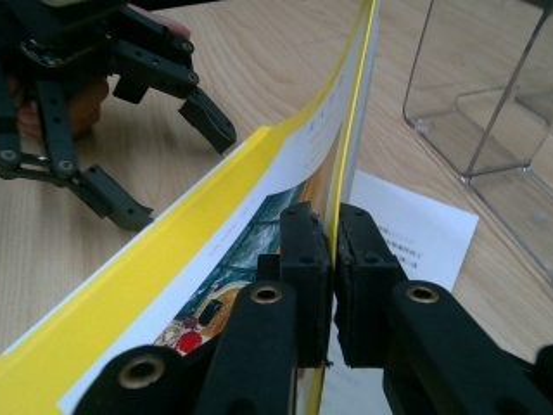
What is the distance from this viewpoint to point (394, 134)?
26.8 cm

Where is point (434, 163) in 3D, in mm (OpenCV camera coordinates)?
(105, -29, 245)

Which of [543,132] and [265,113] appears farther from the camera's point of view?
[265,113]

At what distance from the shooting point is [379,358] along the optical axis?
0.255 ft

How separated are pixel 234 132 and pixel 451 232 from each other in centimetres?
14.7

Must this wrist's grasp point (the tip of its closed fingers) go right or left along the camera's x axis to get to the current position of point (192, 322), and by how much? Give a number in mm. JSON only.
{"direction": "left", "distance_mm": 52}

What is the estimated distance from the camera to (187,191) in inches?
9.18

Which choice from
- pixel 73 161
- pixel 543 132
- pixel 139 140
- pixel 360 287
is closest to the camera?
pixel 360 287

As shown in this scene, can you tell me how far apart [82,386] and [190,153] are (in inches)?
6.11

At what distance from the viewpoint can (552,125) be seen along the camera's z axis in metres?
0.213

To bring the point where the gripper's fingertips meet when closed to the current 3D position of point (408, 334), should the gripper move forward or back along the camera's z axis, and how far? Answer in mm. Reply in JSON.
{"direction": "back", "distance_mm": 51}

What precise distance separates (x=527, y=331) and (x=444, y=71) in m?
0.171

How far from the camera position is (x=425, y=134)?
0.865 feet

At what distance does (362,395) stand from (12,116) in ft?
0.637

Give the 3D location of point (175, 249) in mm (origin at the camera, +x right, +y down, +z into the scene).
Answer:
(-53, 22, 202)

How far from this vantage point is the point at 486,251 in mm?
195

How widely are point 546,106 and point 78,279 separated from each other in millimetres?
266

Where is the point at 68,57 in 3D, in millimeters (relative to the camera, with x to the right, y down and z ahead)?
(-104, -75, 191)

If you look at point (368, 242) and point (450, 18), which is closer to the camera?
point (368, 242)

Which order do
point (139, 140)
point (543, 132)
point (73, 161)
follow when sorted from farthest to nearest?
point (139, 140), point (543, 132), point (73, 161)

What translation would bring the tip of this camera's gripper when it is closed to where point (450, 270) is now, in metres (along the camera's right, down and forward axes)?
(0.075, 0.026, 0.075)

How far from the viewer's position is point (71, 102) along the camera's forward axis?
229mm

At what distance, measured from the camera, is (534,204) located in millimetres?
216

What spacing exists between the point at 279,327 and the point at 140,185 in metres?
0.201

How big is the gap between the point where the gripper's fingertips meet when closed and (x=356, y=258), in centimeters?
3.4

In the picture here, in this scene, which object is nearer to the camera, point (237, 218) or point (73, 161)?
point (73, 161)

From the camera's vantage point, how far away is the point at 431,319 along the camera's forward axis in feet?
0.203
